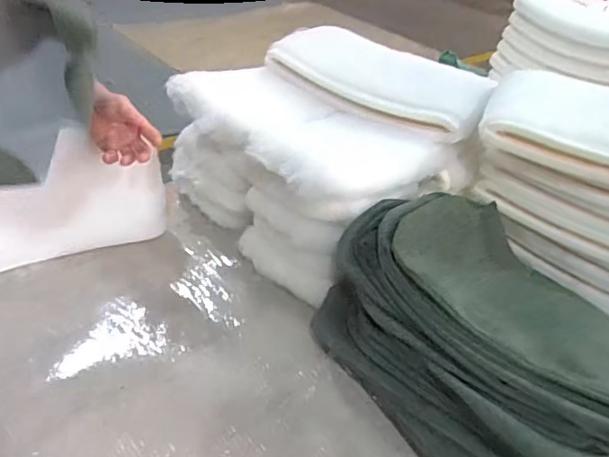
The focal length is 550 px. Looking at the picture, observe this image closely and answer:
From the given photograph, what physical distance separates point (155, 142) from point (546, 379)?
65.5 centimetres

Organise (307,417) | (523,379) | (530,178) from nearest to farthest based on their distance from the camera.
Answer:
(523,379)
(307,417)
(530,178)

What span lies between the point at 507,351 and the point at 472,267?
15.7 centimetres

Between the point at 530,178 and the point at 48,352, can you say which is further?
the point at 530,178

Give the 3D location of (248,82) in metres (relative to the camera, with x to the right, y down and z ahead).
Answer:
(-0.112, -0.295, 1.101)

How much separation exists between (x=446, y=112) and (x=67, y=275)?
2.337 ft

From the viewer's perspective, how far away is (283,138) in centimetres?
101.4

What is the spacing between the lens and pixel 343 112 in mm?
1034

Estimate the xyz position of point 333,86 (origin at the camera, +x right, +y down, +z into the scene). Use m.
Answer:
(0.057, -0.279, 1.076)

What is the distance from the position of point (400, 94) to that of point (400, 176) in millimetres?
234

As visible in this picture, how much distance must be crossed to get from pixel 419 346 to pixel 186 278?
445 mm

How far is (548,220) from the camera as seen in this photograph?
0.973 metres

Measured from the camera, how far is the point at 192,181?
107.5 cm

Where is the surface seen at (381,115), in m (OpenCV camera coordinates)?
(0.142, -0.207, 1.001)

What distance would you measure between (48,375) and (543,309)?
702mm

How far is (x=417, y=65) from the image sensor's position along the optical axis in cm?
103.9

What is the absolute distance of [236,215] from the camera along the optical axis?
1055mm

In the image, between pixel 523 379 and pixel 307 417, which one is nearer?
pixel 523 379

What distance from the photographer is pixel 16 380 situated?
30.50 inches

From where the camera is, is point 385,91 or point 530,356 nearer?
point 530,356

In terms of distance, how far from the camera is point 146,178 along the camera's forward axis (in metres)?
1.001

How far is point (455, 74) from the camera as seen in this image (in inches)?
38.61

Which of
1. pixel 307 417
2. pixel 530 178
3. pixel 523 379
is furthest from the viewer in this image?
pixel 530 178
